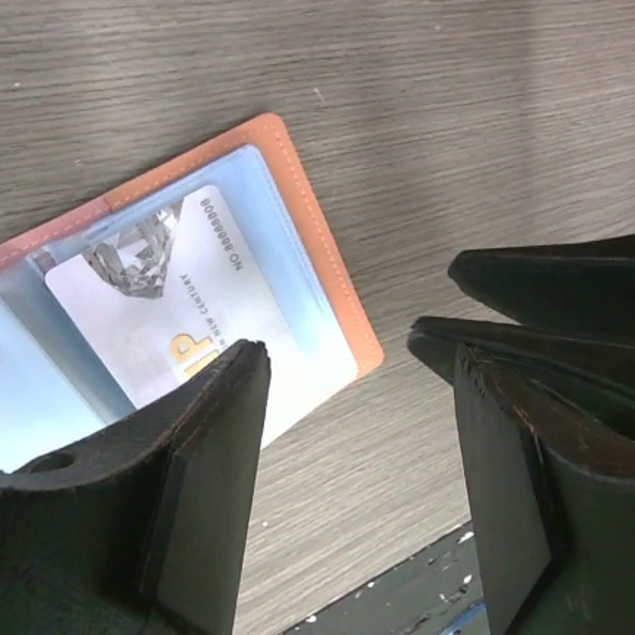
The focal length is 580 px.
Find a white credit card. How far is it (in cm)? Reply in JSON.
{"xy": [161, 295], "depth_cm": 17.3}
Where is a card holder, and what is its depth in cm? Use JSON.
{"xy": [25, 387], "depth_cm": 15.9}
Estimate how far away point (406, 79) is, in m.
0.21
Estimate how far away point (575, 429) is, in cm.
8.7
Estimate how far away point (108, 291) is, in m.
0.17
